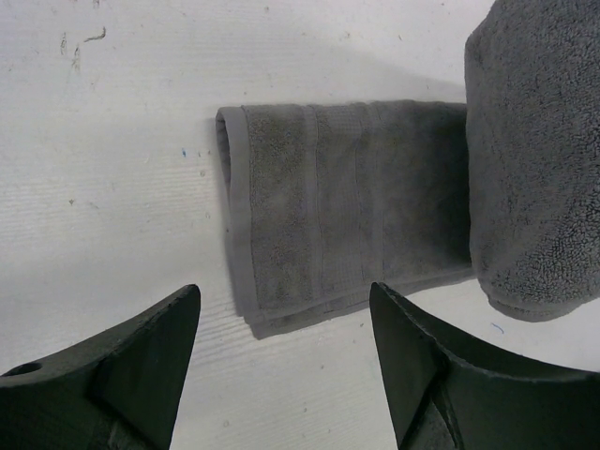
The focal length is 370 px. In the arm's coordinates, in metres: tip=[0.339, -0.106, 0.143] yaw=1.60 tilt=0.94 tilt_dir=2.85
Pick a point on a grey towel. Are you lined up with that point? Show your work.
Grey towel: at (349, 196)
Going straight down, the gripper lands at: (220, 265)
Gap right in the picture ~ 0.105 m
Gap up in the picture ~ 0.056 m
Picture right, in the arm's axes = (cos(yaw), sin(yaw)) = (cos(1.60), sin(1.60)) = (-0.029, 1.000)
Picture up, in the arm's axes = (-sin(yaw), cos(yaw)) = (-1.000, -0.029)
Move = gap right * picture right + gap up * picture up = 0.105 * (-0.029, 1.000) + 0.056 * (-1.000, -0.029) = (-0.059, 0.103) m
Target = tip + move = (0.339, -0.106) + (-0.059, 0.103) = (0.280, -0.003) m
Distance to move = sqrt((-0.059)**2 + 0.103**2) = 0.119 m
Lined up (within 0.02 m)? 0.119 >= 0.02, so no
